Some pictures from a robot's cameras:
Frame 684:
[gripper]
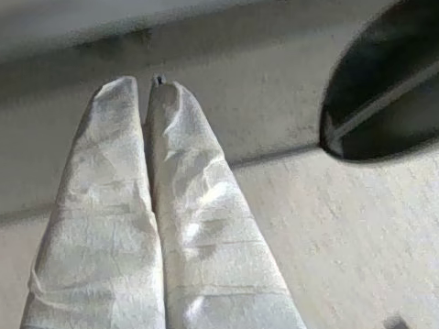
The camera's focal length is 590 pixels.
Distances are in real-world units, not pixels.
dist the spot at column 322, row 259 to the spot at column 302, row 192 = 4 cm
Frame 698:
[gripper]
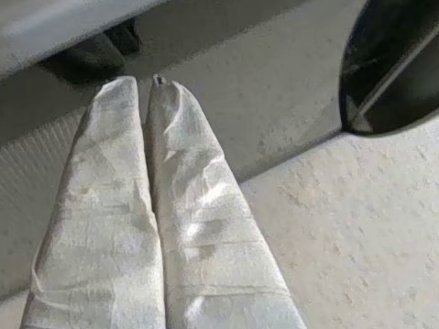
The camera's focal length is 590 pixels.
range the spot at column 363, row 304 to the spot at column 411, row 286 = 3 cm
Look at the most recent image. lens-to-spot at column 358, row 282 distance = 36 cm
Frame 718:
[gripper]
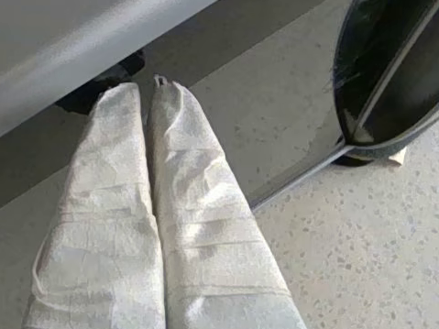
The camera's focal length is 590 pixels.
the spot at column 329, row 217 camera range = 38 cm
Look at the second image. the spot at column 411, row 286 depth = 37 cm
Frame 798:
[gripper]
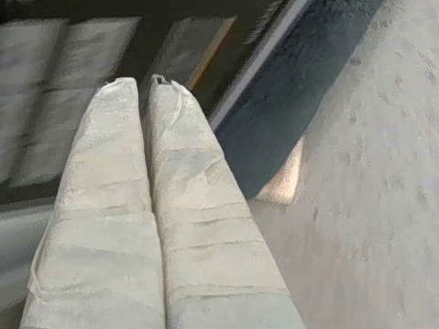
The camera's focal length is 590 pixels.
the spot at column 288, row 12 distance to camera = 17 cm
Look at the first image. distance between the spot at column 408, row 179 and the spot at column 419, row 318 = 8 cm
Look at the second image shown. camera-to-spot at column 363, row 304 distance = 36 cm
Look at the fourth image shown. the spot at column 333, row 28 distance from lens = 19 cm
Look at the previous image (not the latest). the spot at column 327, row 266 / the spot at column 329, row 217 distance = 3 cm
